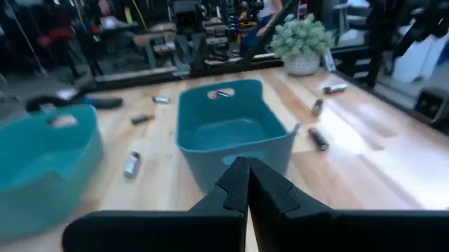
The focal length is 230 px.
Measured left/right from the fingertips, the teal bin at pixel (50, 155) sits 0.326 meters to the left.
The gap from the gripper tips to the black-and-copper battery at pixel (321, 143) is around 0.264 meters.
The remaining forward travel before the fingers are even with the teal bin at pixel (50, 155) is 0.264 meters.
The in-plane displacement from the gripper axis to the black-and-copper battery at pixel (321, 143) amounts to 0.131 meters to the right and 0.082 meters down.
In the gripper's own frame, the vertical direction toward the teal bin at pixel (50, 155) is down.
